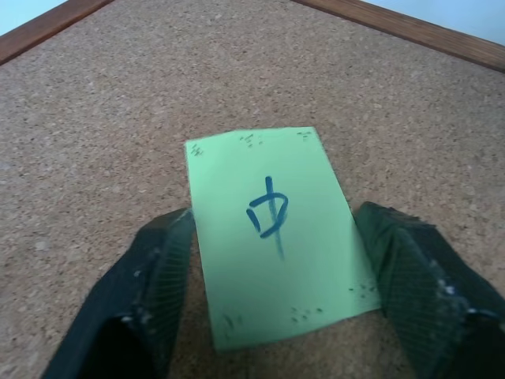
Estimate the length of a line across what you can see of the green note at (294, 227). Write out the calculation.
Actual size ≈ 5.1 cm
Edge pixels: (200, 247), (351, 216)
Apparent size = √((351 − 200)² + (247 − 216)²) = 154 px
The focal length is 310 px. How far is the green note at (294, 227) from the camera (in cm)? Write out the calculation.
Depth = focal length × actual size ÷ apparent size = 310 × 5.1 ÷ 154 = 10.3 cm
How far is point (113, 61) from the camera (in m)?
0.152
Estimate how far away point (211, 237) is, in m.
0.101
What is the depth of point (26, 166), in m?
0.118
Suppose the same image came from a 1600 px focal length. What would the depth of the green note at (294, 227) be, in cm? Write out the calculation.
Depth = focal length × actual size ÷ apparent size = 1600 × 5.1 ÷ 154 = 53.0 cm
